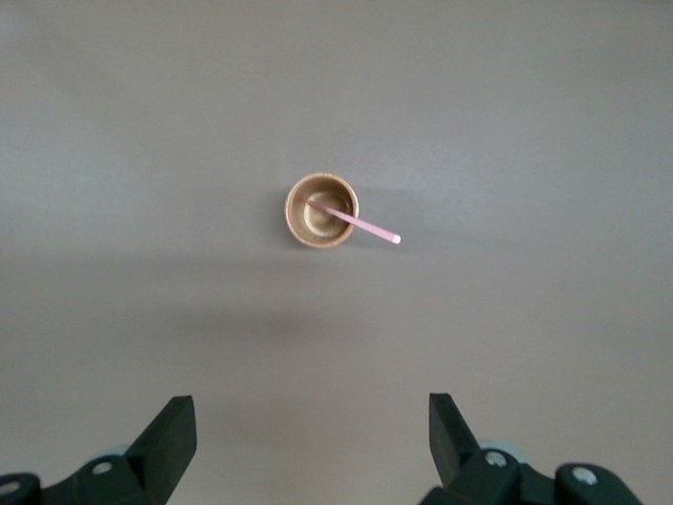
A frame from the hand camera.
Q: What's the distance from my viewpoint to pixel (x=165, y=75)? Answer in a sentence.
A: I'd say 56.2 cm.
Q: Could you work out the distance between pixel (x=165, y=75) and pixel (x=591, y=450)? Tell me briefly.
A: Around 81.0 cm.
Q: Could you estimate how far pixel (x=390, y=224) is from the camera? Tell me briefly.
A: Approximately 57.0 cm.
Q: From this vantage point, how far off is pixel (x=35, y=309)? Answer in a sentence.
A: Pixel (x=35, y=309) sits about 59.5 cm away.
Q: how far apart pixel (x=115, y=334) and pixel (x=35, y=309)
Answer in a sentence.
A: I get 12.4 cm.
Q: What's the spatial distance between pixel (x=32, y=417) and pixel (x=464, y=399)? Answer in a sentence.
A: It's about 64.6 cm.
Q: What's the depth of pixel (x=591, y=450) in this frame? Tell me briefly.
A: Somewhere near 58.5 cm.
